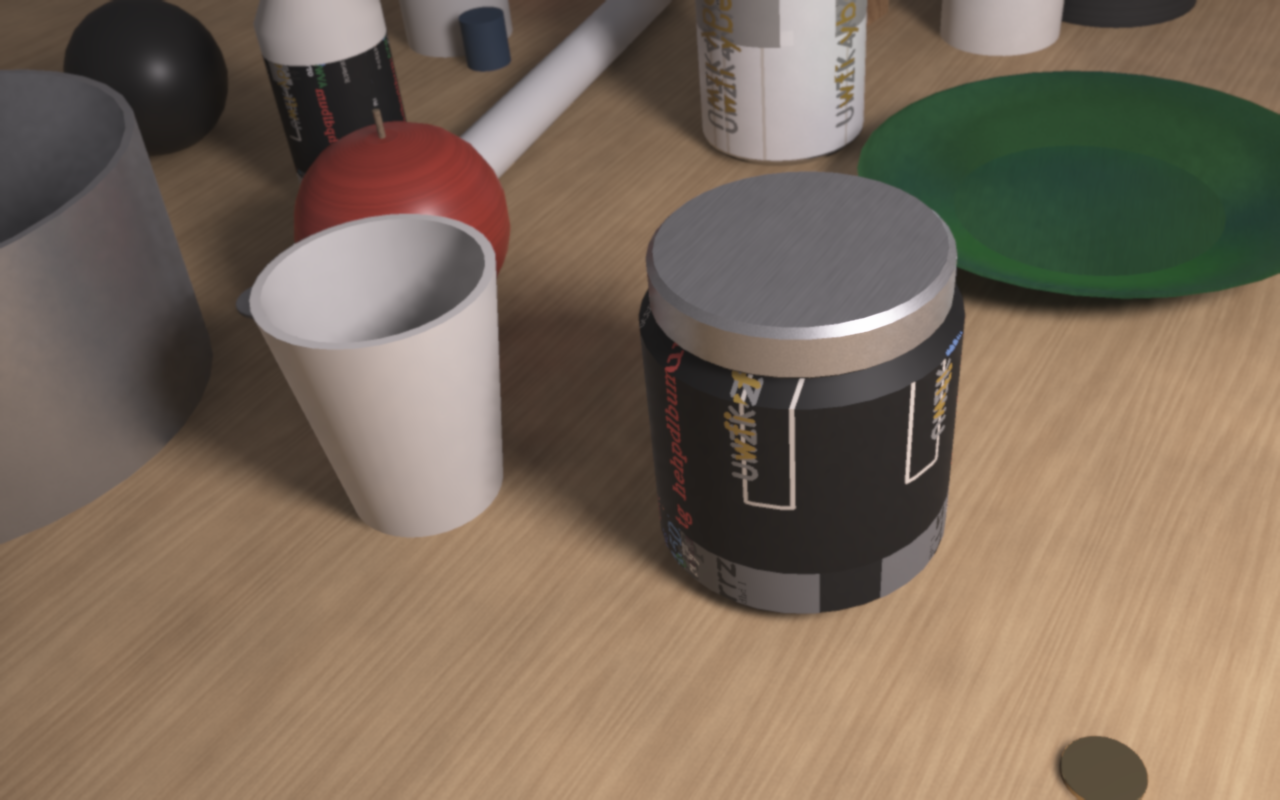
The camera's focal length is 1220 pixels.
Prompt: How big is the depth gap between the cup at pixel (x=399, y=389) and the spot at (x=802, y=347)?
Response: Approximately 5.2 centimeters.

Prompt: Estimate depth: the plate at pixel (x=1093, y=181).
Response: Approximately 50.4 centimeters.

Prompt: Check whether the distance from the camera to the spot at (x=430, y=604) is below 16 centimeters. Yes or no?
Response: No.

